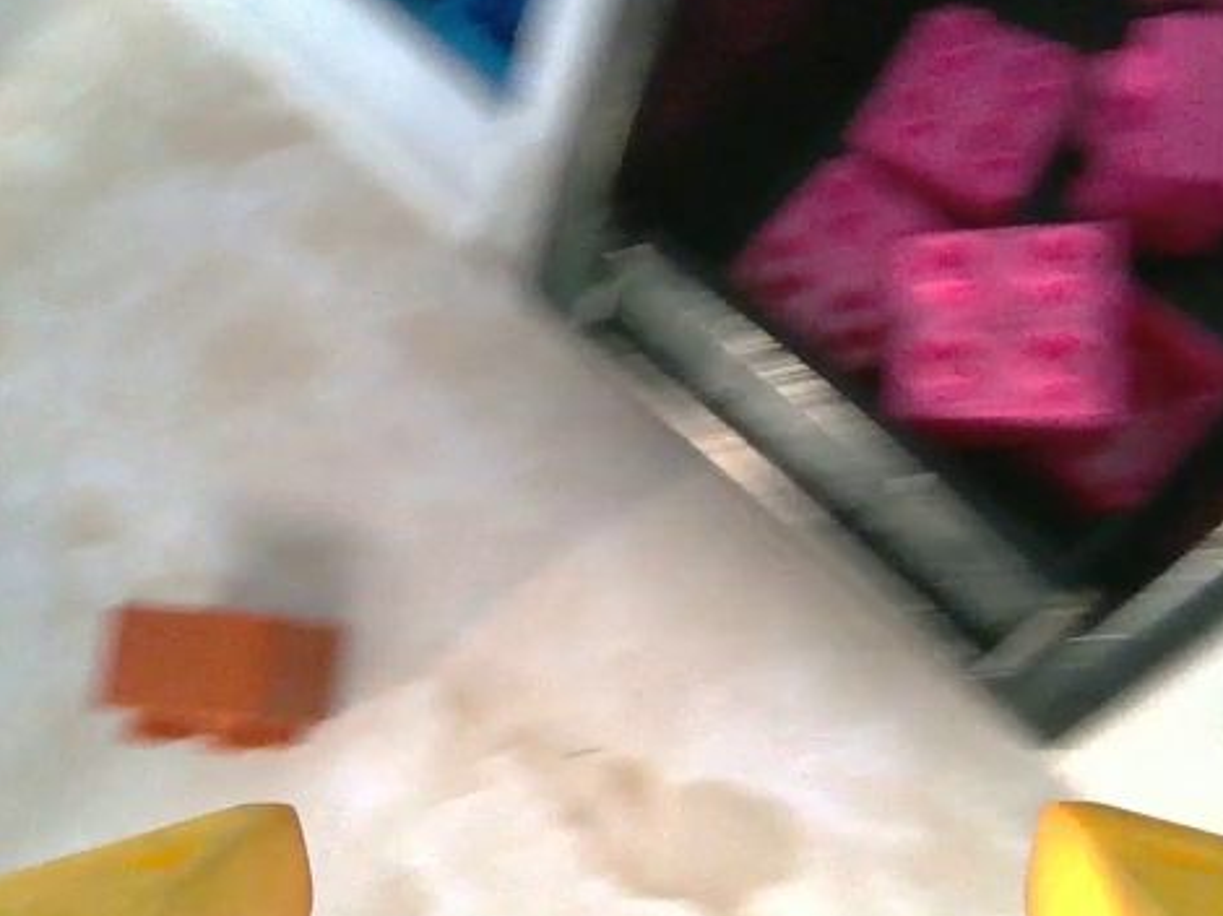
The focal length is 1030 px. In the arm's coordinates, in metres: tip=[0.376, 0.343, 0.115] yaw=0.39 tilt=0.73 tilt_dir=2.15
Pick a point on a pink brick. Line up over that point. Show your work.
Pink brick: pixel (966, 107)
Spot straight below the gripper: (760, 799)
Error right in the picture ~ 0.045 m
Error up in the picture ~ 0.124 m
Picture right, in the arm's axes = (cos(yaw), sin(yaw)) = (cos(0.39), sin(0.39)) = (0.925, 0.380)
Picture up, in the arm's axes = (-sin(yaw), cos(yaw)) = (-0.380, 0.925)
Move = error right * picture right + error up * picture up = 0.045 * (0.925, 0.380) + 0.124 * (-0.380, 0.925) = (-0.005, 0.132) m
New position = tip + move = (0.376, 0.343) + (-0.005, 0.132) = (0.371, 0.475) m
Distance to move = sqrt((-0.005)**2 + 0.132**2) = 0.132 m
Already lined up (within 0.02 m)? 0.132 >= 0.02, so no
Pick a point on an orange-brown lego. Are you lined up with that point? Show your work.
Orange-brown lego: pixel (232, 677)
Spot straight below the gripper: (760, 799)
Error right in the picture ~ -0.089 m
Error up in the picture ~ 0.021 m
Picture right, in the arm's axes = (cos(yaw), sin(yaw)) = (cos(0.39), sin(0.39)) = (0.925, 0.380)
Picture up, in the arm's axes = (-sin(yaw), cos(yaw)) = (-0.380, 0.925)
Move = error right * picture right + error up * picture up = -0.089 * (0.925, 0.380) + 0.021 * (-0.380, 0.925) = (-0.090, -0.014) m
New position = tip + move = (0.376, 0.343) + (-0.090, -0.014) = (0.286, 0.329) m
Distance to move = sqrt((-0.090)**2 + (-0.014)**2) = 0.091 m
Lined up (within 0.02 m)? 0.091 >= 0.02, so no
